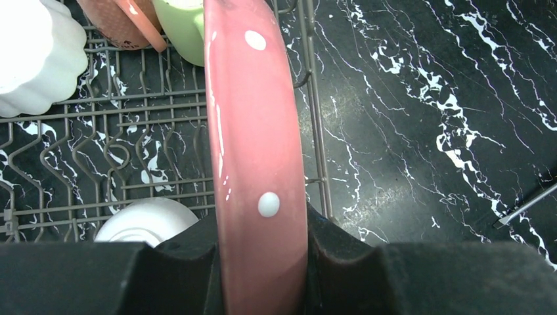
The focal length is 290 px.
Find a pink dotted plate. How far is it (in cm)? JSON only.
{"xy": [256, 147], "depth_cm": 7.1}
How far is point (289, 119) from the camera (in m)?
0.078
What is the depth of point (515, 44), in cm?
36.7
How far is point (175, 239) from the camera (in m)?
0.079
